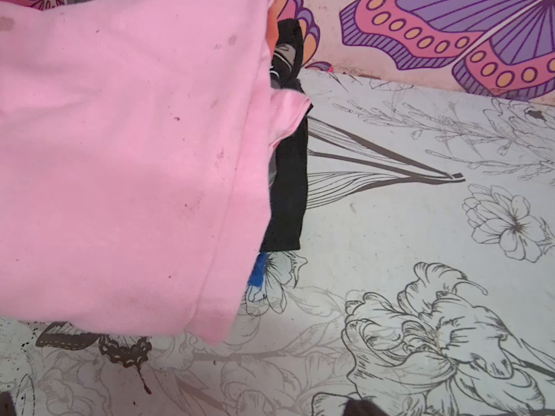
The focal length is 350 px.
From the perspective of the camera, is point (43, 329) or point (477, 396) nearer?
point (43, 329)

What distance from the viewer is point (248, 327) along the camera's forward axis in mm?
191

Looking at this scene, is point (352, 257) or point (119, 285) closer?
point (119, 285)

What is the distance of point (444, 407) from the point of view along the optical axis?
0.621 feet

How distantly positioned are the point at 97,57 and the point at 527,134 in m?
0.354

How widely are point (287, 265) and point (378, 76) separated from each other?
11.24 inches

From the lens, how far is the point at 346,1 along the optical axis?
0.390 m

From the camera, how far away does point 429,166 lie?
1.036 ft

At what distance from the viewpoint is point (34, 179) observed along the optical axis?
0.426 ft

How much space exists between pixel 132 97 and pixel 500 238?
24.7 cm

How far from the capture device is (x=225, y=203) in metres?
0.147

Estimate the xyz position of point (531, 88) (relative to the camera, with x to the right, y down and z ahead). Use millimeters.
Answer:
(235, -108, 428)

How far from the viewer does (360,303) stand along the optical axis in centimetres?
21.7

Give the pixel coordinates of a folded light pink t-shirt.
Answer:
[20, 156]

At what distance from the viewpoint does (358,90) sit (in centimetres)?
38.0

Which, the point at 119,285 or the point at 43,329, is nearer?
the point at 119,285

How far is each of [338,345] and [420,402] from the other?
1.60 inches

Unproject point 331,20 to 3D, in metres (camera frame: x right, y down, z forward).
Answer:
(0.050, -0.183, 0.401)
